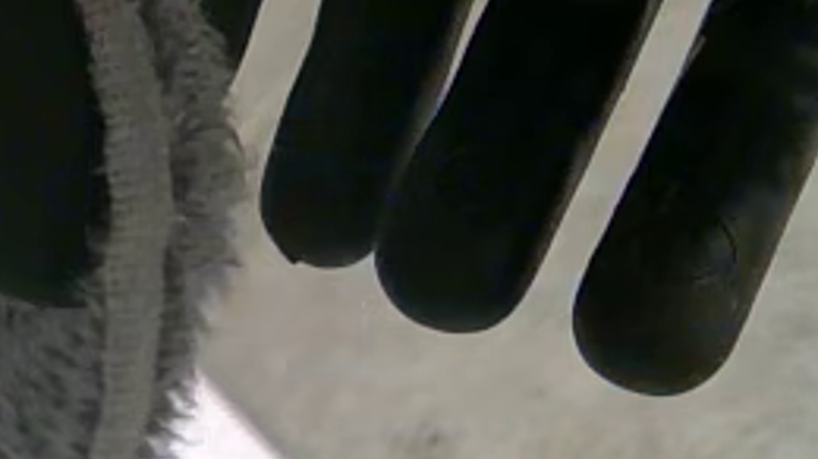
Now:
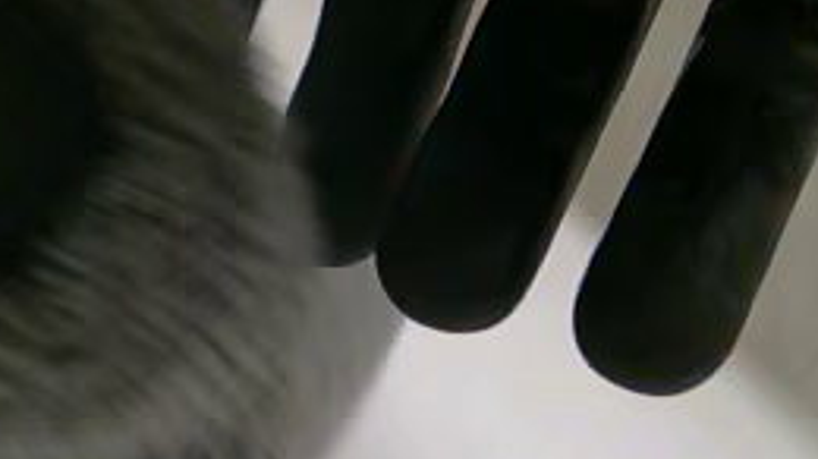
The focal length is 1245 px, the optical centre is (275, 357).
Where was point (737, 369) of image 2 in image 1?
out of view
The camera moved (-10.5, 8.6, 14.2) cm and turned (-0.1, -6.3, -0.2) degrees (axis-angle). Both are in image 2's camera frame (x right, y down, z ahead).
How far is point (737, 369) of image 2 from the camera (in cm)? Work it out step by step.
Same point in image 1: out of view, so can't triangulate
Depth by eye ≈ 59.0 cm
